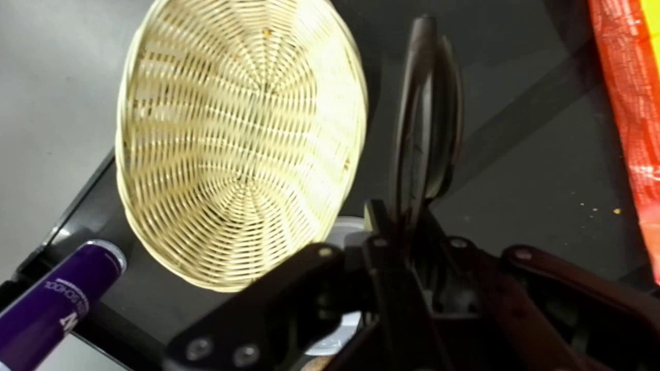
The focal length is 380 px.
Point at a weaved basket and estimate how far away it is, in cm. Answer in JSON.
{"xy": [242, 128], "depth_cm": 29.9}
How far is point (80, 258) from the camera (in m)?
0.334
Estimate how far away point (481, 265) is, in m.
0.111
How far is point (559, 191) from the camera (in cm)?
30.8
